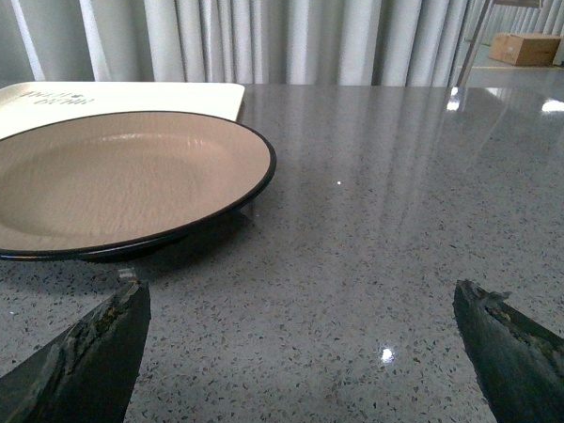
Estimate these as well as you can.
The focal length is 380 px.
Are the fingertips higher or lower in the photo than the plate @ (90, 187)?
Lower
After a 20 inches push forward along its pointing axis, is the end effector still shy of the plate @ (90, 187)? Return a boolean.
False
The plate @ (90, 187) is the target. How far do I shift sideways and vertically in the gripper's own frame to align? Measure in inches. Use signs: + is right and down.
(-5.7, 2.5)
